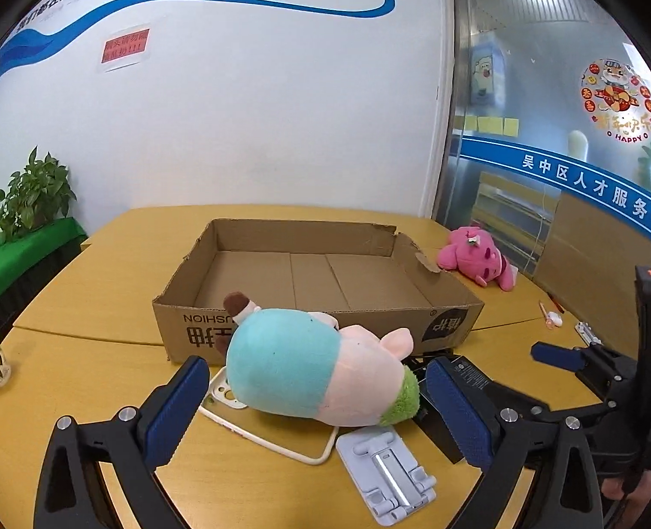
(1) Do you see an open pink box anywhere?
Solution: No
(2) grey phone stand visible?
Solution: Yes
